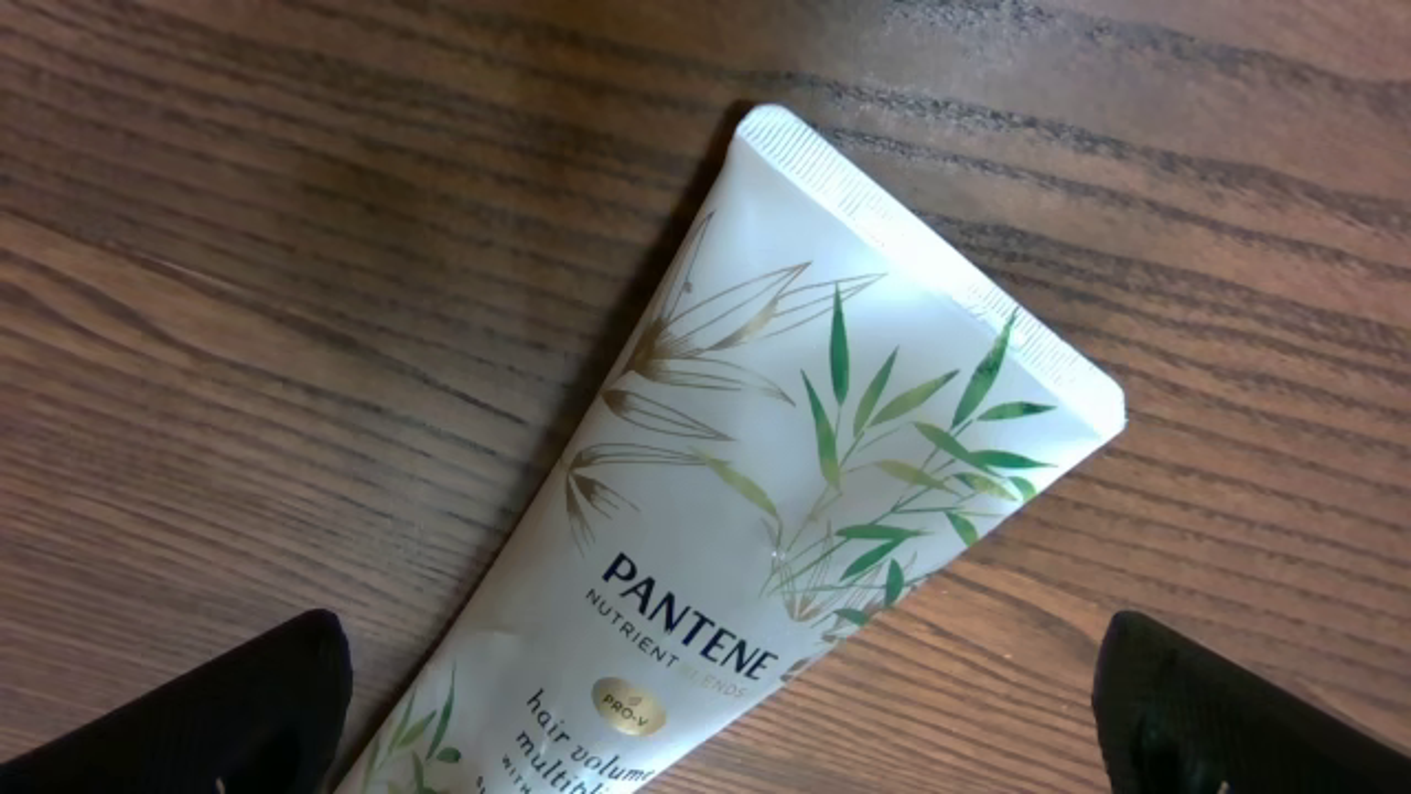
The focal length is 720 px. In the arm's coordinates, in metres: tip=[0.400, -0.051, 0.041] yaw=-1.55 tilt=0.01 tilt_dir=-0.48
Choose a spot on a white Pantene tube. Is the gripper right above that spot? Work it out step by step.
White Pantene tube: pixel (845, 406)
Where the gripper would land: (700, 581)
Gap right in the image ≈ 0.022 m
Gap up in the image ≈ 0.024 m
Image right, in the arm's axes = (cos(yaw), sin(yaw)) = (cos(-1.55), sin(-1.55)) = (0.021, -1.000)
Image up, in the arm's axes = (-sin(yaw), cos(yaw)) = (1.000, 0.021)
Move = gap right · image right + gap up · image up = 0.022 · (0.021, -1.000) + 0.024 · (1.000, 0.021) = (0.024, -0.021) m
Target = tip + move = (0.400, -0.051) + (0.024, -0.021) = (0.424, -0.072) m
Distance to move = √(0.024² + (-0.021)²) = 0.032 m
Lined up (within 0.02 m)? 0.032 ≥ 0.02, so no
